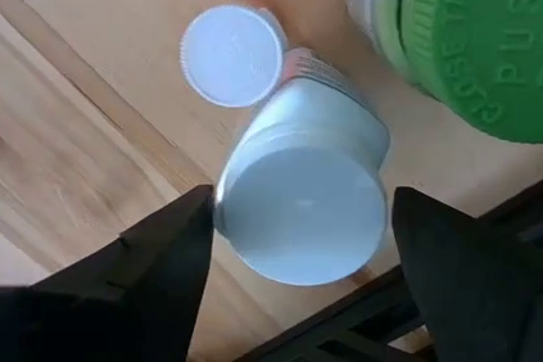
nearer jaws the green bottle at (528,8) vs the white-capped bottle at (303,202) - The white-capped bottle
